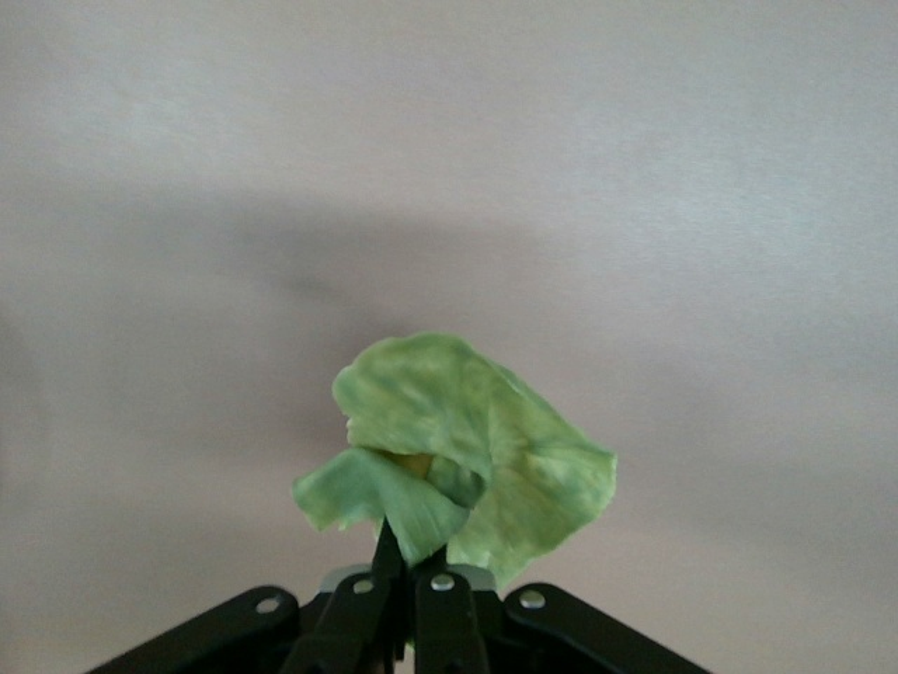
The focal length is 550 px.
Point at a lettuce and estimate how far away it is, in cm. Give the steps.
Location: (463, 457)
Endpoints: (350, 417), (596, 515)
Size in pixels = √((596 − 350)² + (515 − 417)²) = 265 px
Physical size ≈ 7.3 cm
Depth = focal length × physical size / size in pixels = 550 × 7.3 / 265 = 15.2 cm
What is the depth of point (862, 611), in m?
0.27
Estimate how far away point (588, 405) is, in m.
0.27
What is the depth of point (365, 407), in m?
0.15
